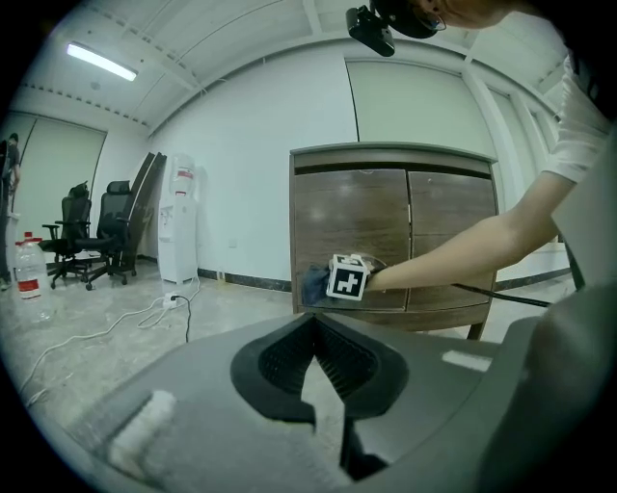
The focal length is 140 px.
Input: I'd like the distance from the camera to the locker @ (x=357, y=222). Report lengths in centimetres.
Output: 41.9
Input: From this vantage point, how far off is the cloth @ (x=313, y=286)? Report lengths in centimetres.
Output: 41.7
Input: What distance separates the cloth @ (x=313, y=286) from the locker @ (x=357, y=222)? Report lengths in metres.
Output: 0.229
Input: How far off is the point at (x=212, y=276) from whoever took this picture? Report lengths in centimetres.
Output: 128.6
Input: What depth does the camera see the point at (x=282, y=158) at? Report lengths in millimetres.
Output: 1040
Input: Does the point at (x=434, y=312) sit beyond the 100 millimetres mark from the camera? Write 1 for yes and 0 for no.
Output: 1
